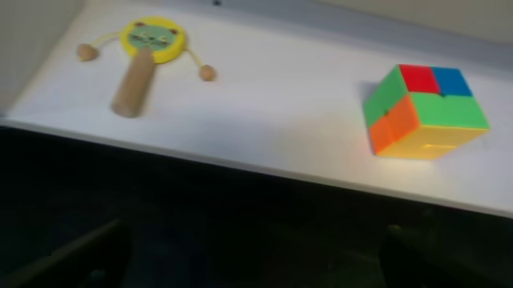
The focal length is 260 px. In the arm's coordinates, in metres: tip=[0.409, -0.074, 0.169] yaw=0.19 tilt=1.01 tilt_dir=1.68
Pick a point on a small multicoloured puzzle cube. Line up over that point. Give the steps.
Small multicoloured puzzle cube: pixel (425, 116)
Going straight down, the gripper lands at: (231, 263)
Error right in the image ≈ 0.106 m
Error up in the image ≈ 0.076 m
Image right, in the arm's axes = (cos(yaw), sin(yaw)) = (cos(0.19), sin(0.19)) = (0.982, 0.189)
Image up, in the arm's axes = (-sin(yaw), cos(yaw)) = (-0.189, 0.982)
Move = error right * image right + error up * image up = 0.106 * (0.982, 0.189) + 0.076 * (-0.189, 0.982) = (0.090, 0.095) m
New position = tip + move = (0.409, -0.074) + (0.090, 0.095) = (0.499, 0.021) m
Distance to move = sqrt(0.090^2 + 0.095^2) = 0.131 m
Lined up already (within 0.02 m)? 0.131 >= 0.02, so no
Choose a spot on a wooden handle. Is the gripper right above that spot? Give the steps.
Wooden handle: pixel (129, 99)
Going straight down, the gripper lands at: (231, 263)
Error right in the image ≈ -0.084 m
Error up in the image ≈ 0.095 m
Image right, in the arm's axes = (cos(yaw), sin(yaw)) = (cos(0.19), sin(0.19)) = (0.982, 0.189)
Image up, in the arm's axes = (-sin(yaw), cos(yaw)) = (-0.189, 0.982)
Move = error right * image right + error up * image up = -0.084 * (0.982, 0.189) + 0.095 * (-0.189, 0.982) = (-0.100, 0.077) m
New position = tip + move = (0.409, -0.074) + (-0.100, 0.077) = (0.309, 0.003) m
Distance to move = sqrt((-0.100)^2 + 0.077^2) = 0.126 m
Lined up (within 0.02 m)? 0.126 >= 0.02, so no
